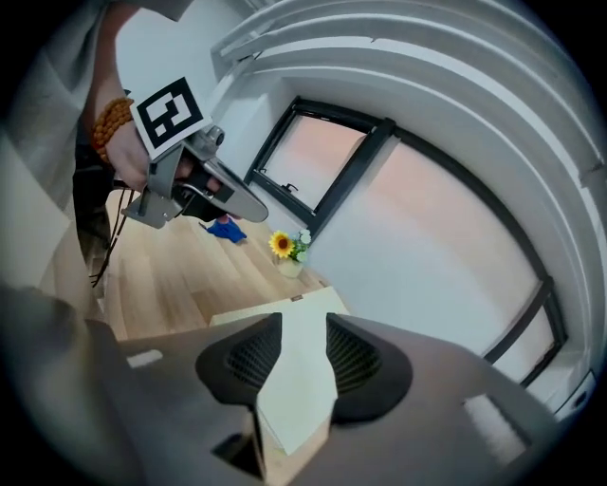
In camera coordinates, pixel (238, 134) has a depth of 1012 mm.
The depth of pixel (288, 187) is 1187 mm.
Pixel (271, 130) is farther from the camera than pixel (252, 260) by 637 mm.
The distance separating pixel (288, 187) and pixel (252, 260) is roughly 875 mm.
